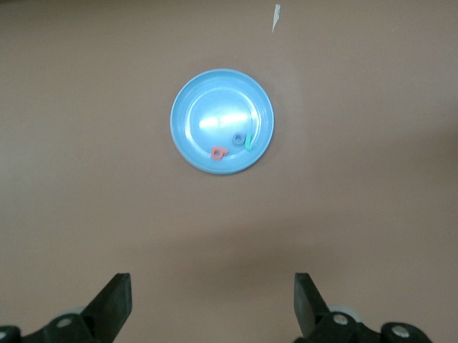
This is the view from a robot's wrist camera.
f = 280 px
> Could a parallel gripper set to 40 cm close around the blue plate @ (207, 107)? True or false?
true
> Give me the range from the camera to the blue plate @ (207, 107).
Roughly 54 cm from the viewpoint.
